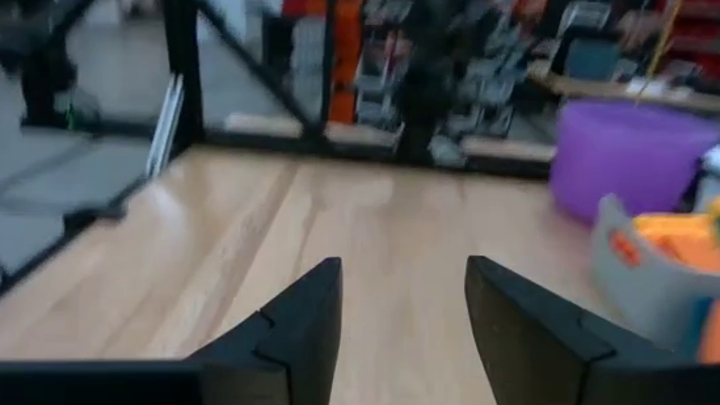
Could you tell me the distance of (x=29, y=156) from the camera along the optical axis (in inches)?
93.33

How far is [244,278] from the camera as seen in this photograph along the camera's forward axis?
1.309ft

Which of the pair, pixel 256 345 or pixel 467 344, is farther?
pixel 467 344

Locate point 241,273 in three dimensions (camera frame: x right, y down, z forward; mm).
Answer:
(-112, 67, 405)

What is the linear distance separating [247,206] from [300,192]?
8.0 cm

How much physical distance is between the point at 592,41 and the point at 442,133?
5.797 feet

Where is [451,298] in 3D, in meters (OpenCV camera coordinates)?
(0.086, 0.090, 0.399)

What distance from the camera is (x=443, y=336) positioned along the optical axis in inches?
13.88

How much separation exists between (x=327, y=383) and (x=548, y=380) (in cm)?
4.2

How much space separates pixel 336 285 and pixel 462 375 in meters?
0.268

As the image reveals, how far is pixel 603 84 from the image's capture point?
6.789 ft

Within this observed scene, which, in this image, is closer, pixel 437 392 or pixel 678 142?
pixel 437 392

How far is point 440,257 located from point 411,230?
0.062 meters

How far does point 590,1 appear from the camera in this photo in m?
4.101

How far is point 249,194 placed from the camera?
1.807 ft

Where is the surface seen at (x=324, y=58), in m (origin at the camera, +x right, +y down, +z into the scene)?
(-0.211, -0.862, 2.533)

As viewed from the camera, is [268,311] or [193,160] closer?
[268,311]

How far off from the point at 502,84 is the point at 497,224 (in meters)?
1.777

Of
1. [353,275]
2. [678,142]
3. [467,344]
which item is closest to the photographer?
[467,344]

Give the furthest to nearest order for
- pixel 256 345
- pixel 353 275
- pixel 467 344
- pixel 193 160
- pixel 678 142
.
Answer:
pixel 193 160 > pixel 678 142 > pixel 353 275 > pixel 467 344 > pixel 256 345

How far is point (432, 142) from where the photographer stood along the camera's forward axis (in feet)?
2.204

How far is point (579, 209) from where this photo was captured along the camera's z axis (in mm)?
551

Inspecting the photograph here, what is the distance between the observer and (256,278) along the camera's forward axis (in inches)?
15.77
